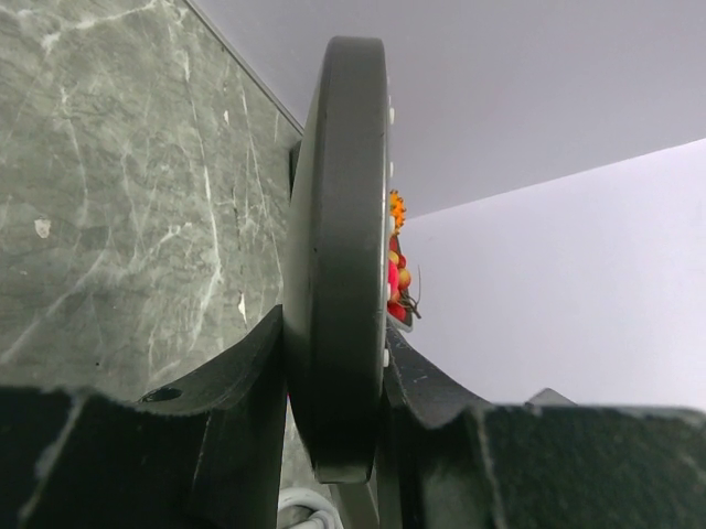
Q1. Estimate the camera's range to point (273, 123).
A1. The camera is separated from point (273, 123) by 54 centimetres.

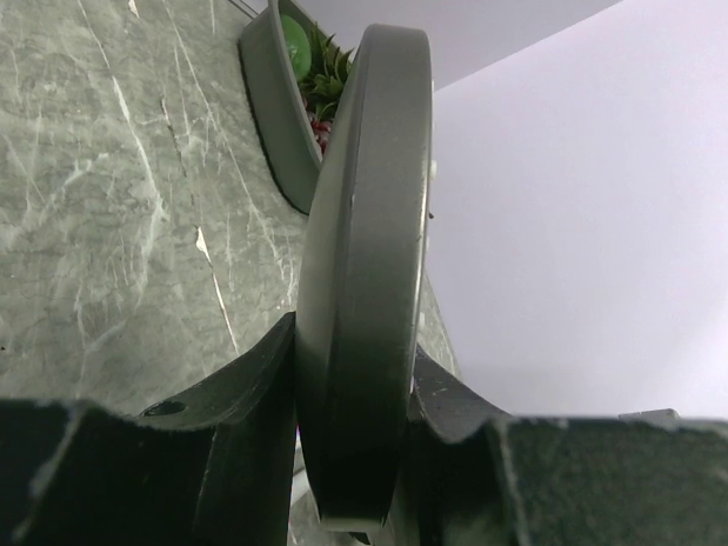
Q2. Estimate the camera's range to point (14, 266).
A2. The camera is separated from point (14, 266) by 21 centimetres.

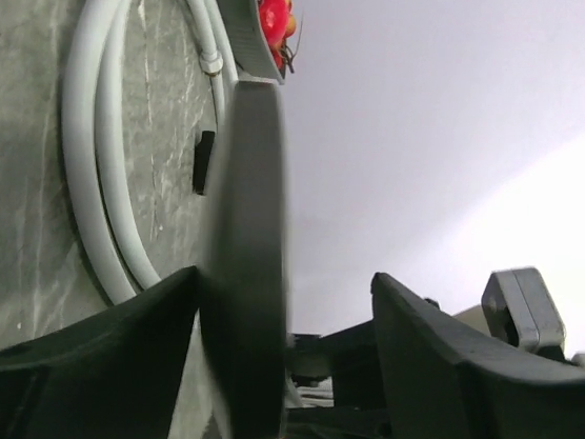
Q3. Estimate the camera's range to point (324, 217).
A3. The camera is separated from point (324, 217) by 97 centimetres.

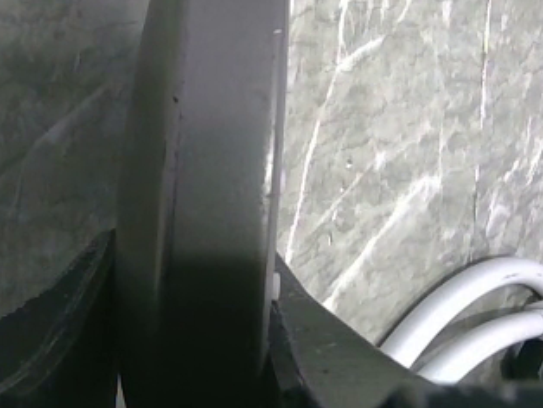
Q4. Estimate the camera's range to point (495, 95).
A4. The camera is separated from point (495, 95) by 33 centimetres.

